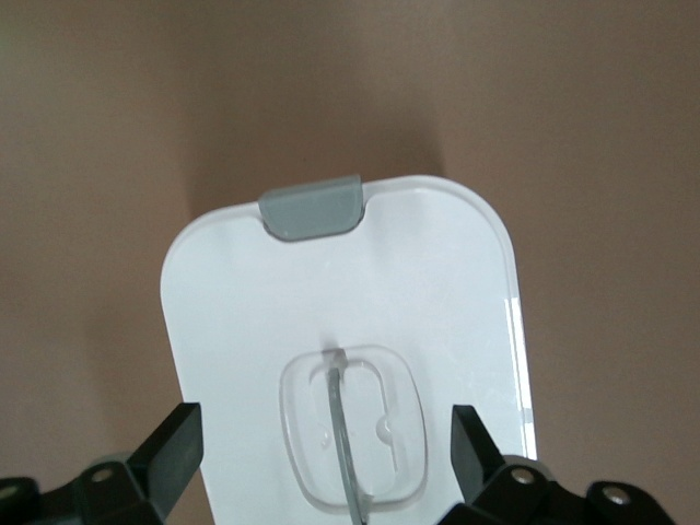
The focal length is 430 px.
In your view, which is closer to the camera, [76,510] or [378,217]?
[76,510]

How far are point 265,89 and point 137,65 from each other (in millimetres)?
129

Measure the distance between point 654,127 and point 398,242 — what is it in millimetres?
281

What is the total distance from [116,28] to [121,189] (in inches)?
5.97

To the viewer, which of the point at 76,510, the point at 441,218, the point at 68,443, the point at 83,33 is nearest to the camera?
the point at 76,510

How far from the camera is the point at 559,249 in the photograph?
0.391m

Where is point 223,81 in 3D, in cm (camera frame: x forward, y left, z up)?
(39.9, 12.3, 17.6)

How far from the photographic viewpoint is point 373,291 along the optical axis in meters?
0.265

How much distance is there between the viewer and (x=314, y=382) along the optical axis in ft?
0.932

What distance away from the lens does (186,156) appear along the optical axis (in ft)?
1.357

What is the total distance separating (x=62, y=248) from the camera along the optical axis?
17.42 inches

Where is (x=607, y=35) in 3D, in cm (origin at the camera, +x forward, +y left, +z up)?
(36.0, -21.8, 19.8)

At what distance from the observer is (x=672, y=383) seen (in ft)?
1.310

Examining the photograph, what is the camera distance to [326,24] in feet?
1.252

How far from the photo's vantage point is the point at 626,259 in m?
0.386

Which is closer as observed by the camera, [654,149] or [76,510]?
[76,510]

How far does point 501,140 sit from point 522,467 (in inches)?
13.11
